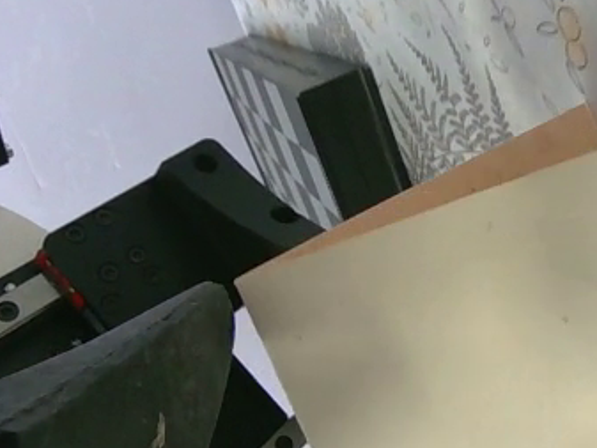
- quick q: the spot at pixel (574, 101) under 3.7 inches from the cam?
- Nope.
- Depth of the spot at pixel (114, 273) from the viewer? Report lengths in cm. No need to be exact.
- The depth is 24 centimeters.
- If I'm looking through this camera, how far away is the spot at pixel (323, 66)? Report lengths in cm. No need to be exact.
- 41 centimeters.
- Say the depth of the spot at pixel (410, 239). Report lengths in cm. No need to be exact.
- The depth is 15 centimeters.
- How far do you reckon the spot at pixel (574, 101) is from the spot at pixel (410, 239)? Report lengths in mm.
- 75 millimeters or so.
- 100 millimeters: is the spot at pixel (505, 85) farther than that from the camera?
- Yep.
